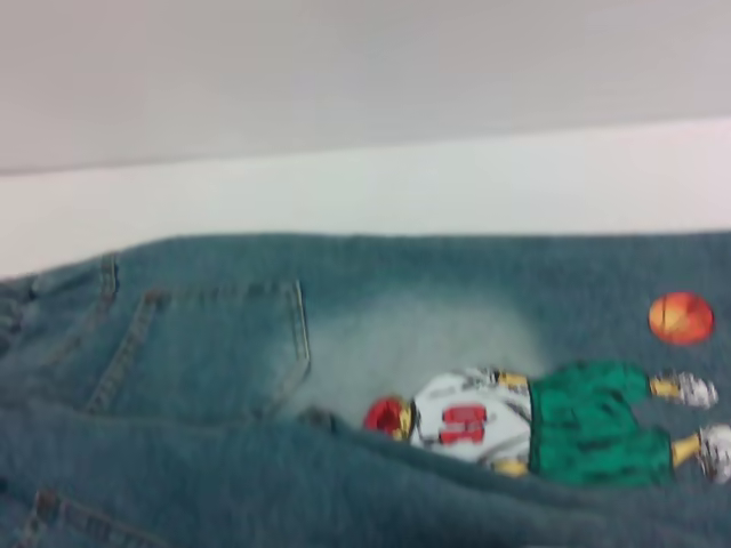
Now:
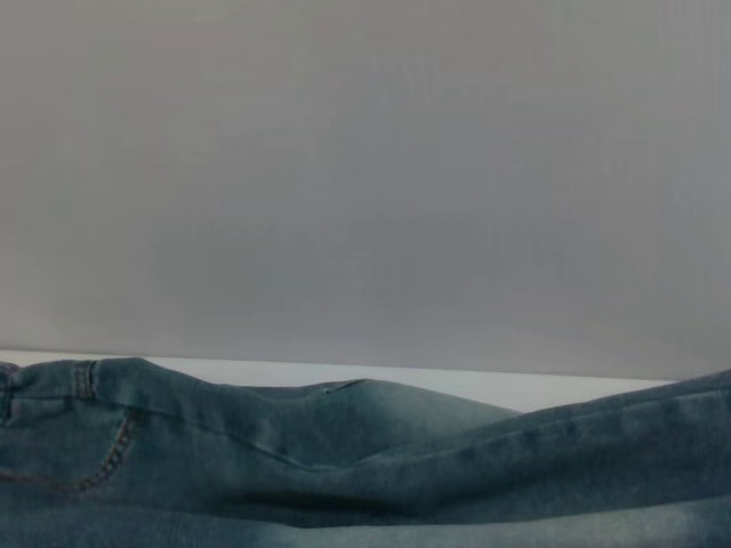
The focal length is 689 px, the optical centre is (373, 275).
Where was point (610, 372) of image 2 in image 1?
[589, 116]
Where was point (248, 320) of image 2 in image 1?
[254, 113]
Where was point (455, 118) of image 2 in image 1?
out of view
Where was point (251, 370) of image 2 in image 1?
[266, 159]
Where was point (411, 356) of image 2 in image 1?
[409, 127]
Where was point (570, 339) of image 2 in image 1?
[551, 91]
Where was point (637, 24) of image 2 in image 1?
out of view
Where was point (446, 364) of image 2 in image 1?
[441, 131]
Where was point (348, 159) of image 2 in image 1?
out of view
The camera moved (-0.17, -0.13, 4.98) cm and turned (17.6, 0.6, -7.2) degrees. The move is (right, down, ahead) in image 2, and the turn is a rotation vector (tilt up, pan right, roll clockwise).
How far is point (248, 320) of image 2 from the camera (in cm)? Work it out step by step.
Same point in image 1: (254, 113)
Lens distortion: small
Corrected for the turn = (254, 113) rotated by (-17.6, -0.6, 7.2) degrees = (257, 313)
Parallax in x = 257 - 248 = 9 px, too small to triangulate
Estimated depth: about 48.1 cm
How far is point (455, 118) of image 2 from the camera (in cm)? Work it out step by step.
Same point in image 1: out of view, so can't triangulate
Estimated depth: about 34.6 cm
